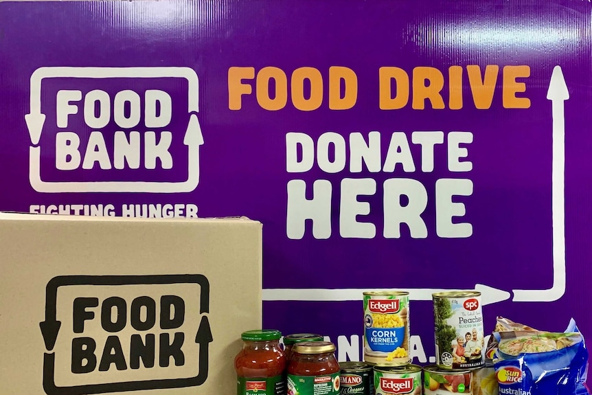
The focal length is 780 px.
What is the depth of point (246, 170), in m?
1.56
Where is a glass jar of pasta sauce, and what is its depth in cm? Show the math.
Position in the image: (297, 340)
Opposite edges: (283, 347), (319, 334)
Apparent size = √((319 − 283)² + (347 − 334)²) = 38 px
Real size ≈ 6.3 cm
Distance from the camera = focal length × real size / apparent size = 780 × 6.3 / 38 = 129.3 cm
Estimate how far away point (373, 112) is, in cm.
157.3
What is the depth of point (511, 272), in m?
1.54
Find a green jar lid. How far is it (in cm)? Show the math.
Position in the image: (261, 335)
Opposite edges: (240, 336), (281, 334)
Apparent size = √((281 − 240)² + (336 − 334)²) = 41 px
Real size ≈ 6.2 cm
Distance from the camera = focal length × real size / apparent size = 780 × 6.2 / 41 = 118.0 cm
